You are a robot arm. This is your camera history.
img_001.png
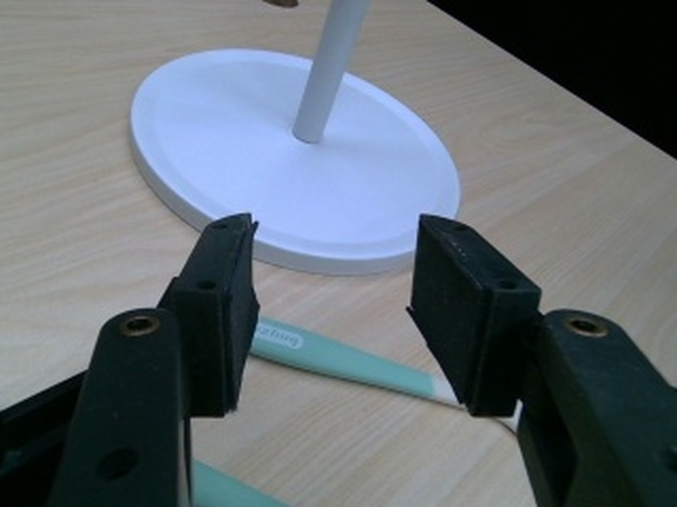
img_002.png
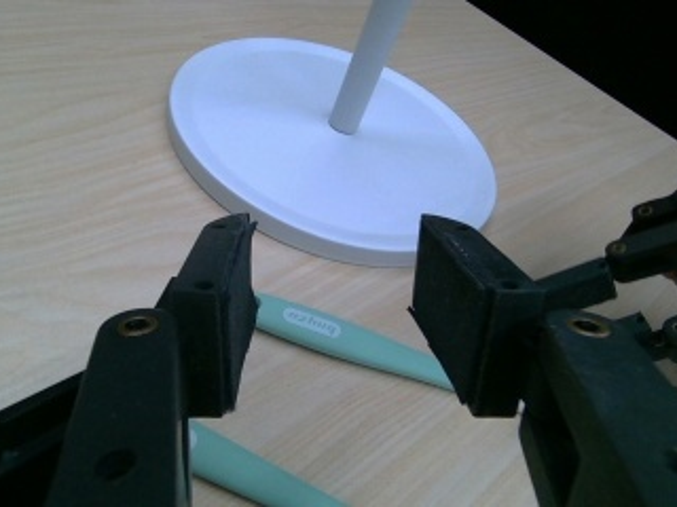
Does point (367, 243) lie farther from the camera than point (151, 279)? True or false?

true

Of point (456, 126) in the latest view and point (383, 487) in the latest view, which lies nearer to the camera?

point (383, 487) in the latest view

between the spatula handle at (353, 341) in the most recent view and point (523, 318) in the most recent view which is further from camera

the spatula handle at (353, 341) in the most recent view

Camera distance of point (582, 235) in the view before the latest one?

33.6 cm

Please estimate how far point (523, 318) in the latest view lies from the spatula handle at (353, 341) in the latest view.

11.2 cm

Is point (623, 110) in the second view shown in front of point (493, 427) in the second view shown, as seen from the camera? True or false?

false

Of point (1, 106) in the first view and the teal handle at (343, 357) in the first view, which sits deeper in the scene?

point (1, 106) in the first view

